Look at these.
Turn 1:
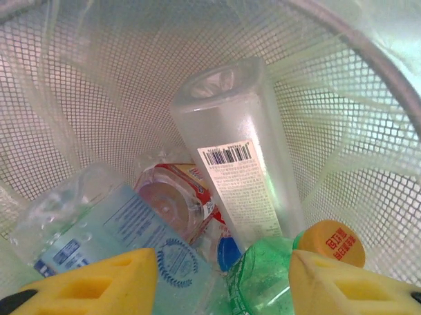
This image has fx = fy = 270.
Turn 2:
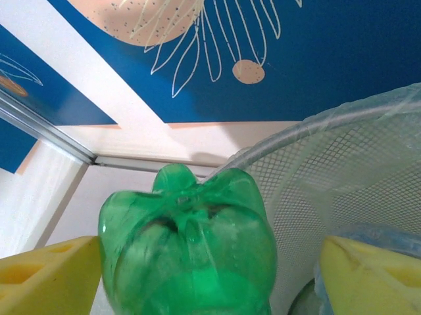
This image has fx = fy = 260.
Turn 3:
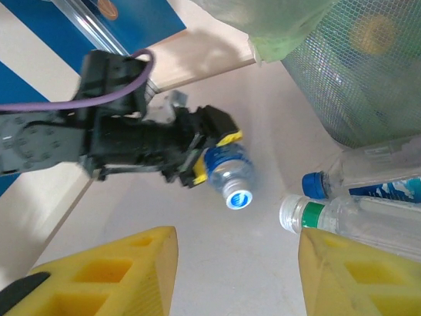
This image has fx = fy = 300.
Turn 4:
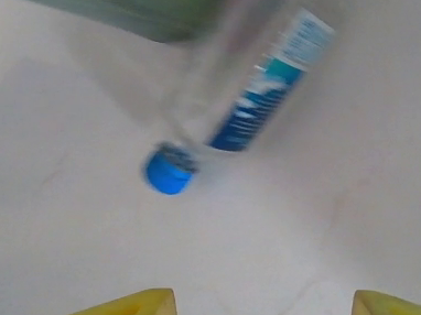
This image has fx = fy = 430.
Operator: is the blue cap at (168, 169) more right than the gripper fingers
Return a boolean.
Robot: False
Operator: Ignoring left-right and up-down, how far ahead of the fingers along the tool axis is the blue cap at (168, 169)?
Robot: 6.6 inches.
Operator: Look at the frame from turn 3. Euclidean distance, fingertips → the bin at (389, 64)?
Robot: 8.5 inches.
